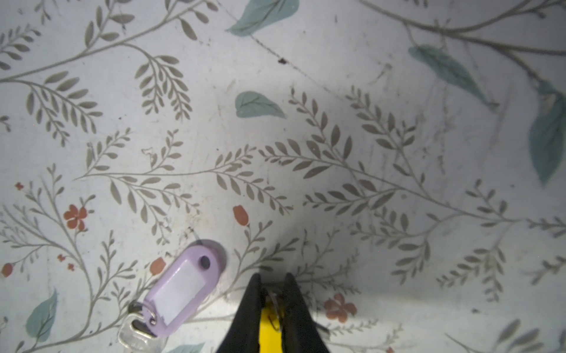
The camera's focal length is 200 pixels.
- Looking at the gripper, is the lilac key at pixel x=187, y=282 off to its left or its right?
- Left
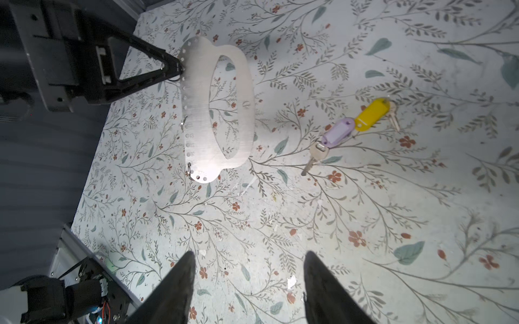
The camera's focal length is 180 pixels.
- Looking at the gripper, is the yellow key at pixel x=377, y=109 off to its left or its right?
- Right
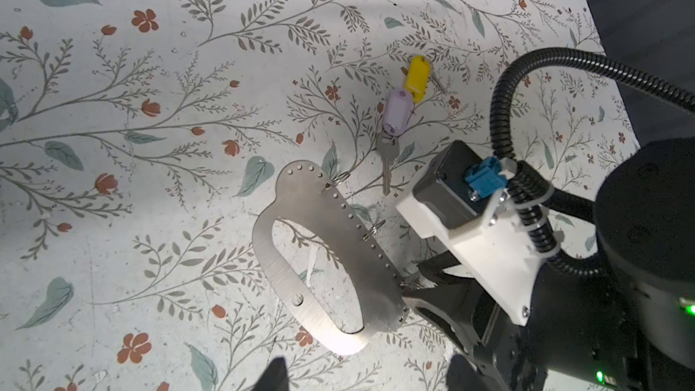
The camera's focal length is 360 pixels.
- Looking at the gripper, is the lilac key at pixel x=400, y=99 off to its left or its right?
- Right
